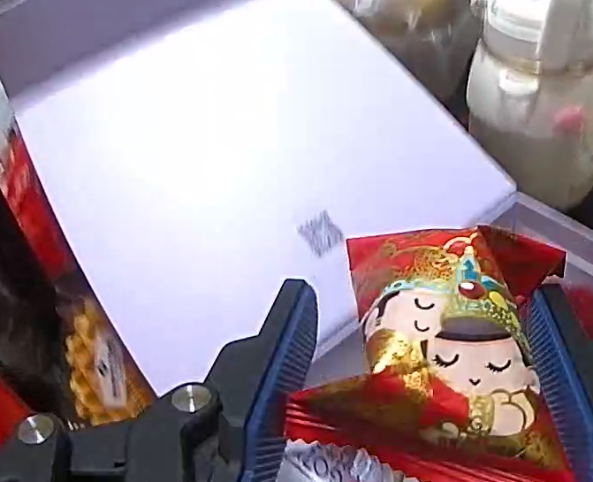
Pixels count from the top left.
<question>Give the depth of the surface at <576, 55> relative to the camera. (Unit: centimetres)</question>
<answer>26.0 cm from the camera.</answer>
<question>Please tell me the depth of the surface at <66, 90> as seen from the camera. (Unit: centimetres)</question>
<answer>I'd say 29.6 cm.</answer>
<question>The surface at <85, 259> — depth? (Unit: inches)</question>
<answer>The camera is 10.2 in from the surface at <85, 259>.</answer>
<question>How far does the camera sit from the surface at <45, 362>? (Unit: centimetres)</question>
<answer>Roughly 29.9 cm.</answer>
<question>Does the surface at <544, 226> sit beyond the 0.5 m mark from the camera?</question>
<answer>no</answer>
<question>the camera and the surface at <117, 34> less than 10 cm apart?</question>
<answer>no</answer>
